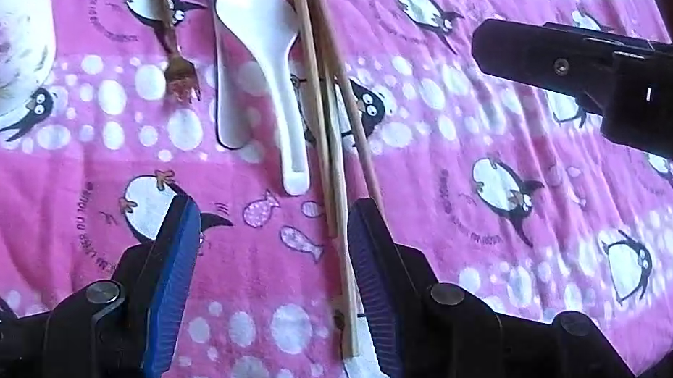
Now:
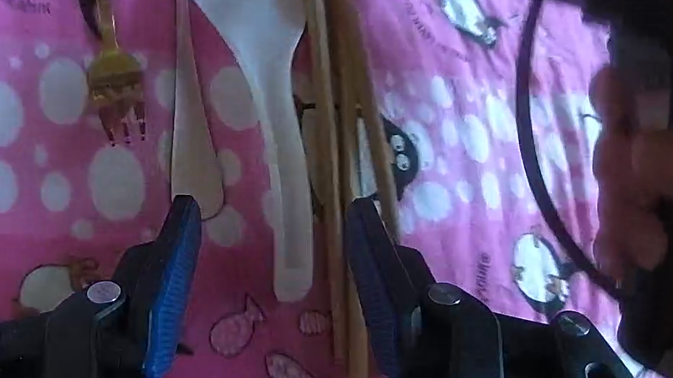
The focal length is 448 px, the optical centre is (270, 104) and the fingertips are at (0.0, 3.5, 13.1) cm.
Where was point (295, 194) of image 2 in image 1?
[295, 131]
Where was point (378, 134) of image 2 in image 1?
[350, 95]
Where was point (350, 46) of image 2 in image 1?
[329, 42]
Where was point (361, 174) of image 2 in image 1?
[339, 117]
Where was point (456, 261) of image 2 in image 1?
[418, 174]
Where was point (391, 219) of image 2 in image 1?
[363, 147]
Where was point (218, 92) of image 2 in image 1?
[243, 76]
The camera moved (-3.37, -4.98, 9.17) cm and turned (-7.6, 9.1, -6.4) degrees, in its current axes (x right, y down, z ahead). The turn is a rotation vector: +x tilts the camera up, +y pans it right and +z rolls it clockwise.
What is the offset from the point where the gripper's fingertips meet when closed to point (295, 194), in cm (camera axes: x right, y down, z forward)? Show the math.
In image 1: (295, 131)
Lens distortion: small
Corrected for the turn = (295, 131) rotated by (7.6, -9.1, 6.4) degrees = (224, 70)
Shift in y = 70 - 194 = -124 px
Pixels from centre = 70 - 104 = -34 px
Depth = (focal length * move down - pixels from centre * move ahead) / shift = (448 * (-4.98) - (-34) * 9.17) / (-124) = (-2231.04 - (-311.78)) / (-124) = -1919.26 / (-124) = 15.5 cm
Right of the camera = (x - centre x) * depth / focal length = (295 - 270) * 15.5 / 448 = 0.9 cm
Down from the camera = (y - centre y) * depth / focal length = (194 - 104) * 15.5 / 448 = 3.1 cm
Offset = (right, down, depth) - fingertips = (0.9, 3.1, 15.5) - (0.0, 3.5, 13.1) = (0.9, -0.4, 2.4) cm
If I closed now, would that point be between the fingertips? no
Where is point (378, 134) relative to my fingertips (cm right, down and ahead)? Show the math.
In image 1: (350, 95)
Lens distortion: small
Corrected for the turn = (350, 95) rotated by (7.6, -9.1, 6.4) degrees = (282, 41)
Shift in x = 282 - 378 = -96 px
Pixels from centre = 282 - 270 = 12 px
Depth = (focal length * move right - pixels from centre * move ahead) / shift = (448 * (-3.37) - 12 * 9.17) / (-96) = (-1509.76 - 110.04) / (-96) = -1619.8 / (-96) = 16.9 cm
Right of the camera = (x - centre x) * depth / focal length = (378 - 270) * 16.9 / 448 = 4.1 cm
Down from the camera = (y - centre y) * depth / focal length = (134 - 104) * 16.9 / 448 = 1.1 cm
Offset = (right, down, depth) - fingertips = (4.1, 1.1, 16.9) - (0.0, 3.5, 13.1) = (4.1, -2.4, 3.8) cm
If I closed now, would that point be between the fingertips? no
